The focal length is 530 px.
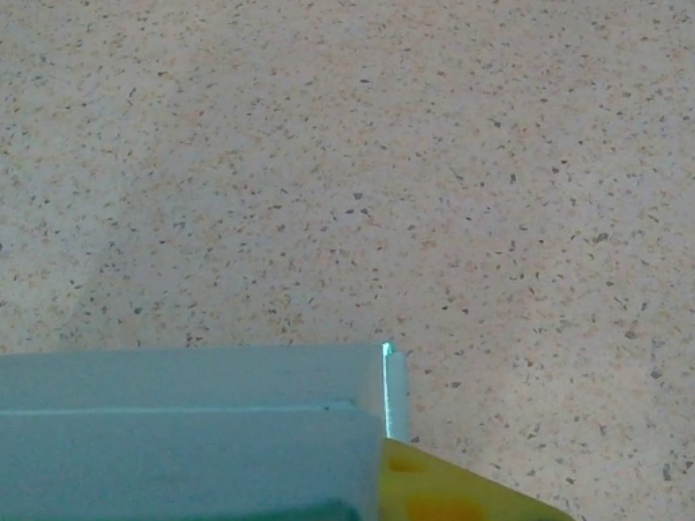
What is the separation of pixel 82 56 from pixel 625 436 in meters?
0.33

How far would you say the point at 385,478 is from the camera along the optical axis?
0.248 feet

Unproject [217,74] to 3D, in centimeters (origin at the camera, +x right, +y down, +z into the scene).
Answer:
(-6.9, -9.9, 28.6)

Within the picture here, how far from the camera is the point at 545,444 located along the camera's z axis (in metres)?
0.19

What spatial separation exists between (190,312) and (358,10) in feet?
0.63

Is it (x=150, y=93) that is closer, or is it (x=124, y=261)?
(x=124, y=261)

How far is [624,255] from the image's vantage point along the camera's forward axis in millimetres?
224

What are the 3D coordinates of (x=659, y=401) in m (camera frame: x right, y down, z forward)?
(0.119, 0.054, 0.197)

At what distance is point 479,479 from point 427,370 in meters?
0.14

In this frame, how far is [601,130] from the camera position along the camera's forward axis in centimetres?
25.2

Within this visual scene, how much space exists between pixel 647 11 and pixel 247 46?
218mm

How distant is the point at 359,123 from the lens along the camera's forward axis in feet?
0.87

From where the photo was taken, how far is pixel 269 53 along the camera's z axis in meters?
0.29

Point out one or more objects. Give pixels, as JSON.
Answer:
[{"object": "paper box", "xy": [154, 446]}]

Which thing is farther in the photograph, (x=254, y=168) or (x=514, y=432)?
(x=254, y=168)

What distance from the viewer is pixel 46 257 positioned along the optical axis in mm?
245

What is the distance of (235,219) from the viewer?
246mm

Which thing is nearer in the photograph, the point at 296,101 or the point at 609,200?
the point at 609,200
